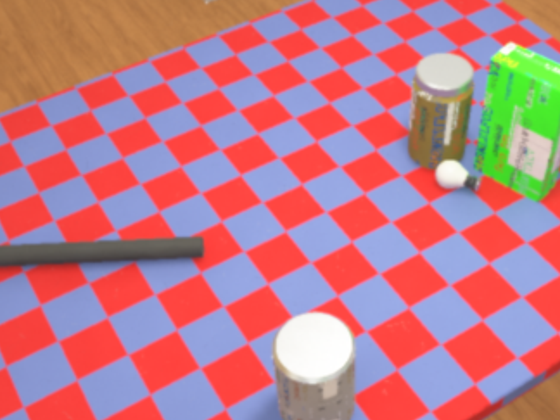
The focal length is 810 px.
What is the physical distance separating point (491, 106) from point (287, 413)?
16.53 inches

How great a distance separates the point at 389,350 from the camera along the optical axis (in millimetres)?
827

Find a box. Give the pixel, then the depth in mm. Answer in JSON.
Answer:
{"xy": [526, 120], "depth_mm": 887}

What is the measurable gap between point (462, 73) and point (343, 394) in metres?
0.406

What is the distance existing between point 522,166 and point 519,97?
3.74 inches

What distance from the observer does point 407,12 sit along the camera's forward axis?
122.8cm

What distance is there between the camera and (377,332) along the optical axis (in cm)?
84.2

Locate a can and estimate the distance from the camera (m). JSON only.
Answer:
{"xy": [315, 374], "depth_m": 0.688}

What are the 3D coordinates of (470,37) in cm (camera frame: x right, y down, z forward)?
(28.2, -25.4, 117.8)

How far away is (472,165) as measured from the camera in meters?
1.000

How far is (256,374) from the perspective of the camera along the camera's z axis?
81.9cm

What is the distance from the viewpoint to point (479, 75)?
1118 mm

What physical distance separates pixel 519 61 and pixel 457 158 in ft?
0.525

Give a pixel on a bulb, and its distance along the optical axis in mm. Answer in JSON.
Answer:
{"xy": [455, 177], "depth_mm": 952}

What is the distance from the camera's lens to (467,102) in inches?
36.42

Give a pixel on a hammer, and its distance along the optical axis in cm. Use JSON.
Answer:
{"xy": [25, 254], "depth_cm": 91.7}

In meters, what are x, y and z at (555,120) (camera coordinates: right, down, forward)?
(0.298, -0.097, 0.856)

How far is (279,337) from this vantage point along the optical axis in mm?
716
